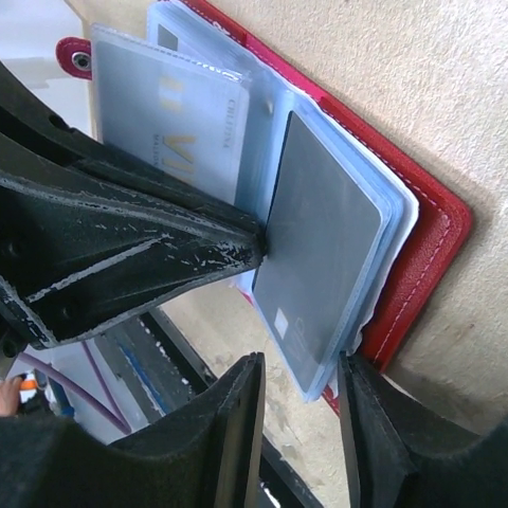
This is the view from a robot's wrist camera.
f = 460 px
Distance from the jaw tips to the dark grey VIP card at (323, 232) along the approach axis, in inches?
1.0 in more.
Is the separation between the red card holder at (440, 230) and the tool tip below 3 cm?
no
